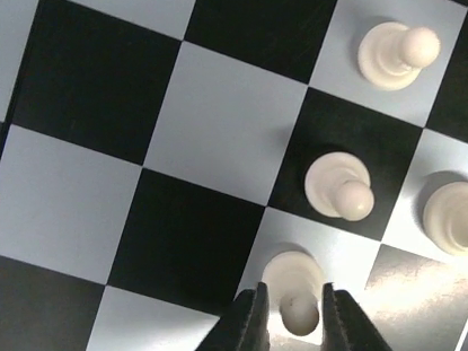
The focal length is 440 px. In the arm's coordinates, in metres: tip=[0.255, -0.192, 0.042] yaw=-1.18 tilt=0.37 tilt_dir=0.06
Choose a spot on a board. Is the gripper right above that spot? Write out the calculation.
Board: pixel (146, 72)
Going straight down, the gripper lands at: (296, 312)
Error right in the picture: about -0.035 m
Error up in the picture: about 0.052 m
Picture right, in the arm's axes = (cos(yaw), sin(yaw)) = (cos(-1.18), sin(-1.18)) = (0.381, -0.925)
Picture up, in the arm's axes = (-sin(yaw), cos(yaw)) = (0.925, 0.381)
Move = error right * picture right + error up * picture up = -0.035 * (0.381, -0.925) + 0.052 * (0.925, 0.381) = (0.035, 0.052) m
Goal = tip + move = (0.255, -0.192) + (0.035, 0.052) = (0.290, -0.140) m
Distance to move = sqrt(0.035^2 + 0.052^2) = 0.063 m
Lined up (within 0.02 m)? 0.063 >= 0.02, so no
